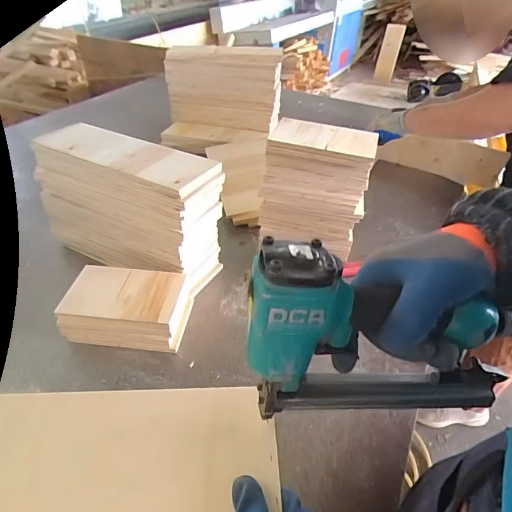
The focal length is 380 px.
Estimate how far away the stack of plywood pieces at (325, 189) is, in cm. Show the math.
Opposite edges: (326, 125), (301, 241)
Actual span ≈ 23.4 cm
Span in the image = √((326 - 301)² + (241 - 125)²) = 119 px
Distance = focal length × actual span / span in the image = 380 × 23.4 / 119 = 74.7 cm
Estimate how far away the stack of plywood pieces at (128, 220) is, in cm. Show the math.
Opposite edges: (34, 176), (217, 229)
Actual span ≈ 37.2 cm
Span in the image = √((217 - 34)² + (229 - 176)²) = 191 px
Distance = focal length × actual span / span in the image = 380 × 37.2 / 191 = 74.0 cm
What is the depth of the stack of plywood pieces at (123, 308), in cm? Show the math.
Opposite edges: (57, 305), (189, 318)
Actual span ≈ 22.7 cm
Span in the image = √((189 - 57)² + (318 - 305)²) = 133 px
Distance = focal length × actual span / span in the image = 380 × 22.7 / 133 = 64.9 cm
